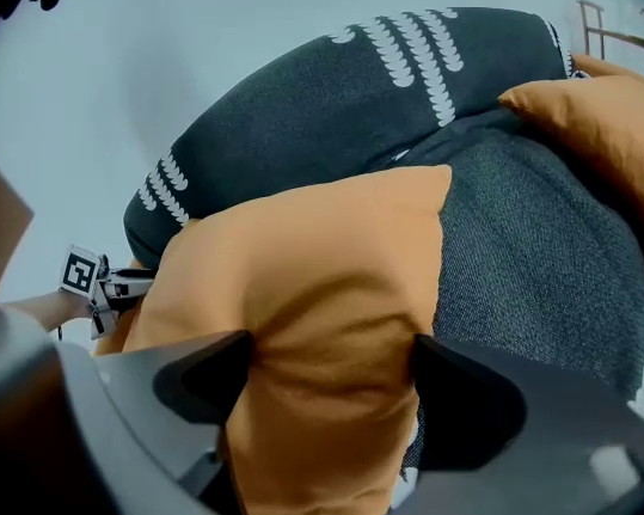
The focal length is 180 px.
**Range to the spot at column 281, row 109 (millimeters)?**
275 mm

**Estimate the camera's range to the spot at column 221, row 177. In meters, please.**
0.344 m

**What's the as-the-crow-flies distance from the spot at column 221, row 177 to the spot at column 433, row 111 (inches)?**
18.2 in

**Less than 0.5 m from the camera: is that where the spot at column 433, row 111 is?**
yes

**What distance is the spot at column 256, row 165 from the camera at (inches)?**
13.2 in

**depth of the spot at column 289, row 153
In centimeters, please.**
32.3 cm

